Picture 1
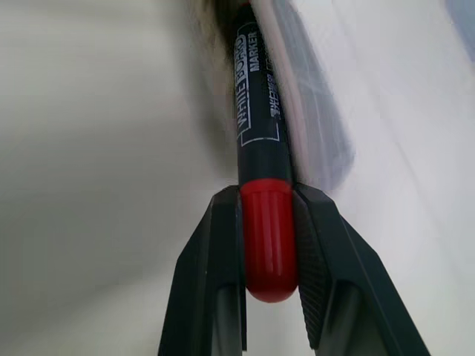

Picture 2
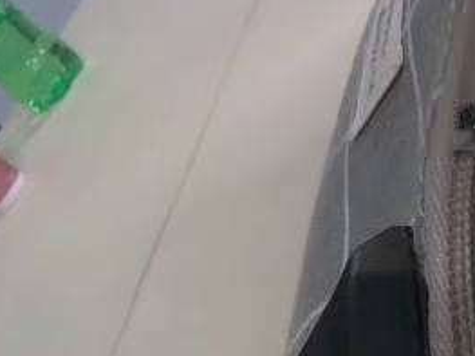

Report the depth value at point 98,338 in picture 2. 301 millimeters
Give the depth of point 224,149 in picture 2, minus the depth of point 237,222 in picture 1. 243 millimeters
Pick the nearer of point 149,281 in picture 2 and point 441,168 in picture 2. point 441,168 in picture 2
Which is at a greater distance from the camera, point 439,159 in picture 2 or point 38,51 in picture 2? point 38,51 in picture 2
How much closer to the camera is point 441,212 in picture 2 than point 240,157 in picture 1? 26 millimeters
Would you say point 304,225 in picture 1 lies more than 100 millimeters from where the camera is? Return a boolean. false
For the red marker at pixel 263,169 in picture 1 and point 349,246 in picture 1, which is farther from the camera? the red marker at pixel 263,169 in picture 1
